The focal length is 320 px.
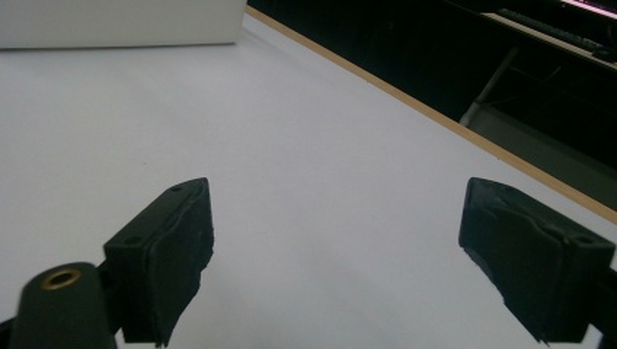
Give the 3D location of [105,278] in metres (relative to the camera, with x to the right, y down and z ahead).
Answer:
(-0.040, 0.021, 0.063)

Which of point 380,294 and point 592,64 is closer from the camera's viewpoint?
point 380,294

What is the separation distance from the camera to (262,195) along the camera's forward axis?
0.729 ft

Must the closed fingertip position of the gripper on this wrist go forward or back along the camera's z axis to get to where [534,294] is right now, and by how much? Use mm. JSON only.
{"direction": "back", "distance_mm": 42}

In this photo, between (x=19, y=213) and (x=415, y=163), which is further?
(x=415, y=163)

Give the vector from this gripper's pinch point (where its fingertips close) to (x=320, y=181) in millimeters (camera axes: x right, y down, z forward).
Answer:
(2, -1, 140)

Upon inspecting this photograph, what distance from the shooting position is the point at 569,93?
1452 mm

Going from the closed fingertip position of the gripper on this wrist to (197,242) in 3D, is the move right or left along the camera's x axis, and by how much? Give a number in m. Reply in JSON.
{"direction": "left", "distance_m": 0.038}

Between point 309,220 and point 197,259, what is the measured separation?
137 millimetres

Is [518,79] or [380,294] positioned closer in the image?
[380,294]

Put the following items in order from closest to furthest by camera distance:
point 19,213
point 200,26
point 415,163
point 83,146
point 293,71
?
point 19,213, point 83,146, point 415,163, point 200,26, point 293,71

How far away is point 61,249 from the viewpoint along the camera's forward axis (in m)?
0.154

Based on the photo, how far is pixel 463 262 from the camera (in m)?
0.229

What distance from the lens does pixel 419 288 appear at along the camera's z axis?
0.200 m

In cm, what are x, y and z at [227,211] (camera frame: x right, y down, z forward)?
(-5.1, 2.4, 20.2)

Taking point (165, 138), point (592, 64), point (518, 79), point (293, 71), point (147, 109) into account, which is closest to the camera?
point (165, 138)

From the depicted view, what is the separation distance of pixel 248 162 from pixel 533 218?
200mm

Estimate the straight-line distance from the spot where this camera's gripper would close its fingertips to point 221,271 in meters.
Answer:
0.092

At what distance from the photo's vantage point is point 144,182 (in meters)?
0.201

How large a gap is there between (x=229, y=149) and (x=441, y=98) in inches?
65.46

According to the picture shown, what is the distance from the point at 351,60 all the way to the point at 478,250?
160.5 centimetres

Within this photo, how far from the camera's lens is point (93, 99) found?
0.249m

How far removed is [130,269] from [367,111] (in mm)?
348

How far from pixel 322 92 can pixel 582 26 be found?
147.9 cm

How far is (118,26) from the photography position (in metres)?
0.306

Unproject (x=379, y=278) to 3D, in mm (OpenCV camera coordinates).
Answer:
(44, 65, 197)

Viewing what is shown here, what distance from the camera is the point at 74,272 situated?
0.197 feet
